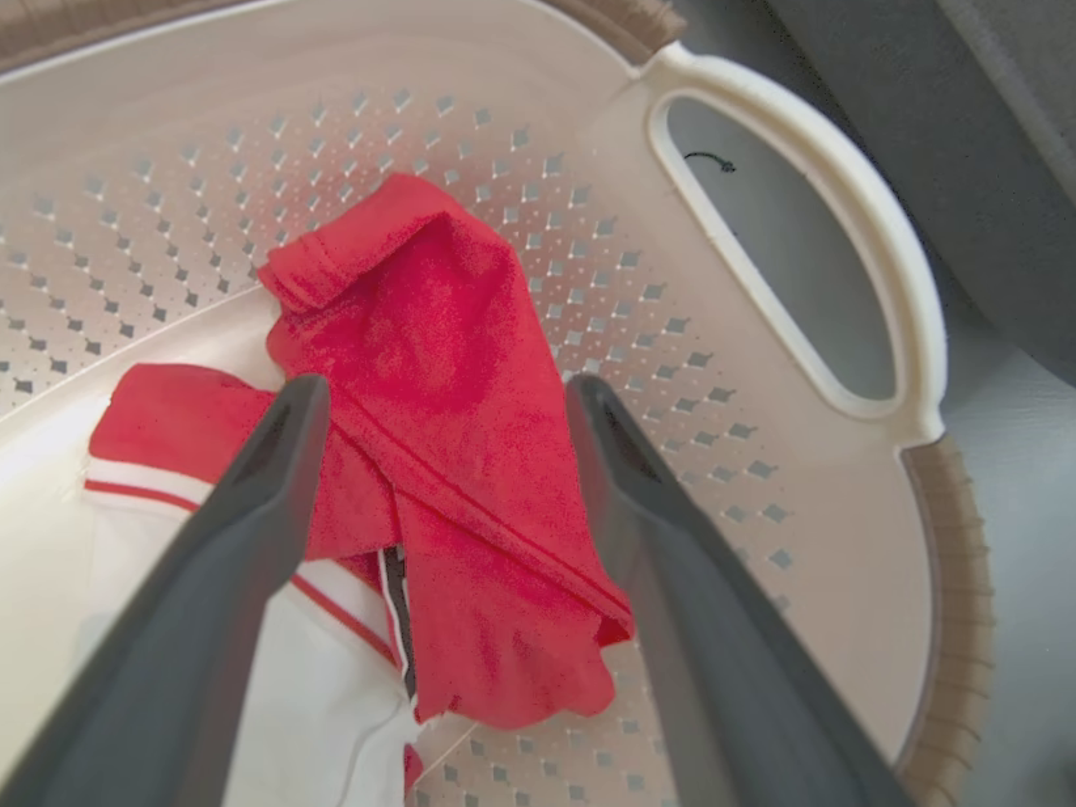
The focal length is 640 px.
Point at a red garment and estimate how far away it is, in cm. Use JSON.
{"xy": [405, 324], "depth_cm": 19.3}
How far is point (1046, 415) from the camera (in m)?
0.370
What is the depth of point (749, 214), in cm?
35.0
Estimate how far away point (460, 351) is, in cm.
19.1
